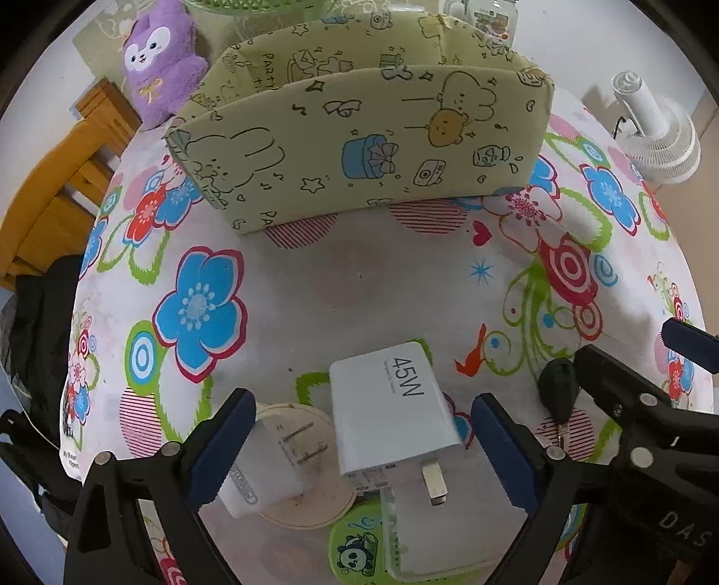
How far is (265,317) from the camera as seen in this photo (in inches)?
6.24

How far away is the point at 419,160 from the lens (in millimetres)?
128

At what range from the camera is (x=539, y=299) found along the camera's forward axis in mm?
147

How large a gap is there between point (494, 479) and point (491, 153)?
0.598ft

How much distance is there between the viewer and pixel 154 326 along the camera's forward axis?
0.165 m

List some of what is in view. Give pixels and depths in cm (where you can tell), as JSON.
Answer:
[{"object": "yellow-green cartoon box", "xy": [359, 149], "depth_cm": 11.8}, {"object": "clear flat case", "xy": [431, 539]}, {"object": "wooden chair", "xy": [54, 188]}, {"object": "green panda mat", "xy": [355, 548], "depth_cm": 11.0}, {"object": "round beige coaster", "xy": [310, 509], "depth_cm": 12.1}, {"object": "purple plush", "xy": [157, 58]}]

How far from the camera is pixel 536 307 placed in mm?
146

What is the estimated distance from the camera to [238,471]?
10.2cm

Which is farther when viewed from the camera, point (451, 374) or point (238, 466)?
point (451, 374)

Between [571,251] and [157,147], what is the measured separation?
47.0 centimetres

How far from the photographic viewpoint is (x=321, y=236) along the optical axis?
17.0 cm

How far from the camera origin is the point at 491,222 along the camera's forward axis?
164 millimetres

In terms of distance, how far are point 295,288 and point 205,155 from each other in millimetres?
93

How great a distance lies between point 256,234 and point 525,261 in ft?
0.594

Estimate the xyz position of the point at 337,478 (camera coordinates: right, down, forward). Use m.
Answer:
(-0.013, 0.084, 0.123)

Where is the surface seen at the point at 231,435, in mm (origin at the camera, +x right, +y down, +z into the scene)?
(-48, 45, 87)

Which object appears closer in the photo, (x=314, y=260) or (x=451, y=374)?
(x=451, y=374)

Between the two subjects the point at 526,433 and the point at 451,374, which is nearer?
the point at 526,433
